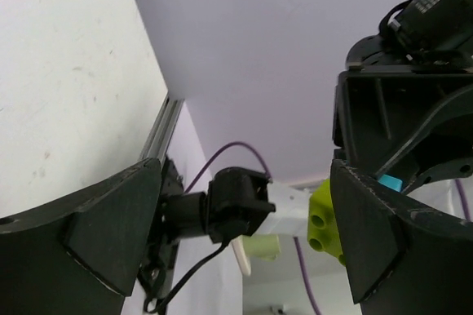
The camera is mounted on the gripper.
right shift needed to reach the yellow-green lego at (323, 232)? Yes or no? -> yes
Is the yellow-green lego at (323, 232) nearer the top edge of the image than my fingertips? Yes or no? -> no
